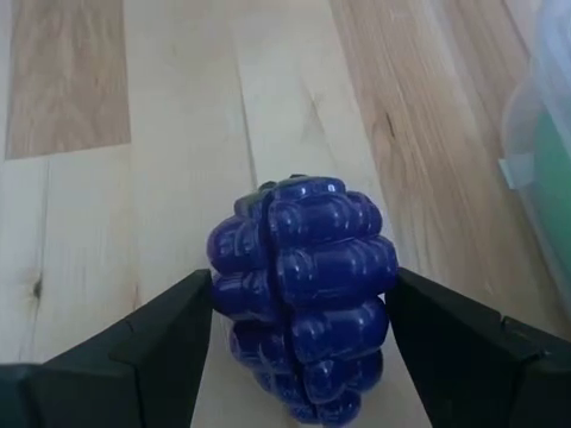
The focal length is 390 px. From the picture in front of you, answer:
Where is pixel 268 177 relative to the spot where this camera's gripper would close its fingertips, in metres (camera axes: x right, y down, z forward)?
(-0.011, -0.033, 0.032)

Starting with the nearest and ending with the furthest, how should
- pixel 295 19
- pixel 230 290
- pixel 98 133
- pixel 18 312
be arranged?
pixel 230 290 < pixel 18 312 < pixel 98 133 < pixel 295 19

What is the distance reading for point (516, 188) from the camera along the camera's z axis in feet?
0.48

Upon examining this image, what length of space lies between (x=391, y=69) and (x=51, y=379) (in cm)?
15.9

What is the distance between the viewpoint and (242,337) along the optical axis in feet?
0.32

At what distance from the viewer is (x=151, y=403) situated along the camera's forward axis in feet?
0.20

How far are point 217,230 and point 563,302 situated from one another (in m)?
0.12

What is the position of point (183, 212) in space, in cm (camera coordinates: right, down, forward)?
(-3.6, -0.1, 13.4)

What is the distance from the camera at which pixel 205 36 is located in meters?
0.16

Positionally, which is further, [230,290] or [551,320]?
[551,320]

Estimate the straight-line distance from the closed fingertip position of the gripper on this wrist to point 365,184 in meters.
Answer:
0.05

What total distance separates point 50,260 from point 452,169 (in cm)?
14.7

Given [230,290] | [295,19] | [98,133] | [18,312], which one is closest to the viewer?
[230,290]

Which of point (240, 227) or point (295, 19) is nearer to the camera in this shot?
point (240, 227)

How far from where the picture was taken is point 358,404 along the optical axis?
10.0 centimetres

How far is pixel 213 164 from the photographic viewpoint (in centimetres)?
14.1

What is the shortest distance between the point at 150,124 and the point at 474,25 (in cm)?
14.3

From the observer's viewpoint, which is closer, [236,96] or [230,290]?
[230,290]

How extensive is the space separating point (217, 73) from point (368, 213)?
9.3 cm

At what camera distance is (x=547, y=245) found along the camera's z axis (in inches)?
5.37

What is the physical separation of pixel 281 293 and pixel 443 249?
7.3 centimetres

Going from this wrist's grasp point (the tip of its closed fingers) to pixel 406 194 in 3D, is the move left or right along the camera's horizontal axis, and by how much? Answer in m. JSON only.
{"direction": "right", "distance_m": 0.039}

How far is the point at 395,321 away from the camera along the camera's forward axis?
0.10m

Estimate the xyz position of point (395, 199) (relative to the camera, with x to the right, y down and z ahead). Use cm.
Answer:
(3.9, -0.5, 14.2)

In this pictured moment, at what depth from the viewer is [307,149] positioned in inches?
5.75

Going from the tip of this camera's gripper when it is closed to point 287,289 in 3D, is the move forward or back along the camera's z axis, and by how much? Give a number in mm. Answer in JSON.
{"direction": "back", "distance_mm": 20}

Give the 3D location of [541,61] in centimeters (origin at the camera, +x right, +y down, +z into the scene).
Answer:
(6.9, -4.2, 10.9)
